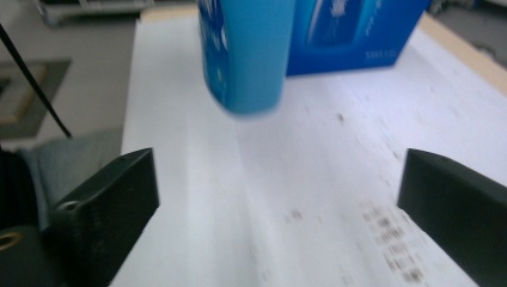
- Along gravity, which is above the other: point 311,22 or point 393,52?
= point 311,22
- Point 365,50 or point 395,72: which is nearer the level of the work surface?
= point 395,72
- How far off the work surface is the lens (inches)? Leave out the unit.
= 8.9
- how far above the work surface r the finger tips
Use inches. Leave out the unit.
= 5.3
